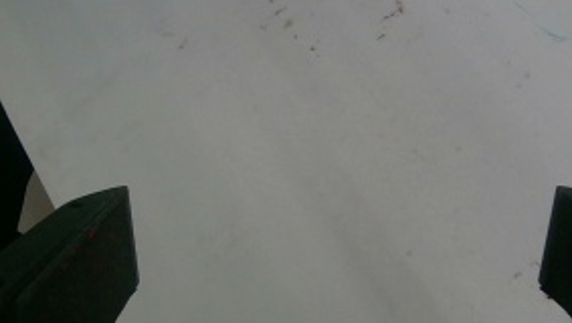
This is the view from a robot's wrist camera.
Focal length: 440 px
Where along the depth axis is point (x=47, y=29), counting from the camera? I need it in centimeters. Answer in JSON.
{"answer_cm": 30.2}

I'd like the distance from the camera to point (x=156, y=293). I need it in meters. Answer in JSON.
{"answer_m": 0.255}

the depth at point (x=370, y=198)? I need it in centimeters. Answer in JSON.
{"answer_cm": 24.6}

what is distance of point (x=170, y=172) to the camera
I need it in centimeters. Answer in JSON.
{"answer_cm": 26.8}

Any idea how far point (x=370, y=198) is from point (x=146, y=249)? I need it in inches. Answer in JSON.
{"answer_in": 5.3}

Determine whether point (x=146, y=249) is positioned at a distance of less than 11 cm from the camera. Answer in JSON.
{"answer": false}

